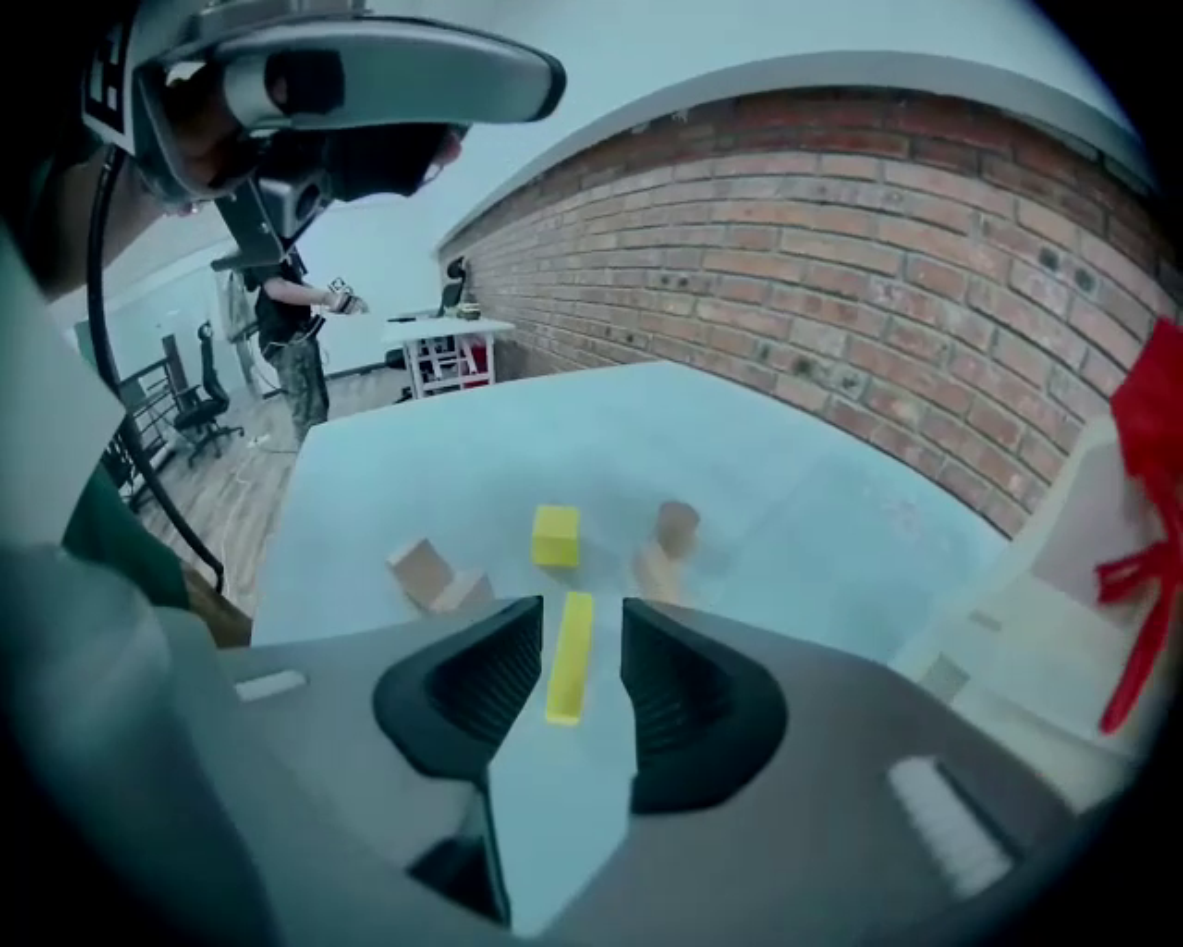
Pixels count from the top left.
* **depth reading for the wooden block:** 15.7 centimeters
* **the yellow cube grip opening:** 3.0 centimeters
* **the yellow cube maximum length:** 4.3 centimeters
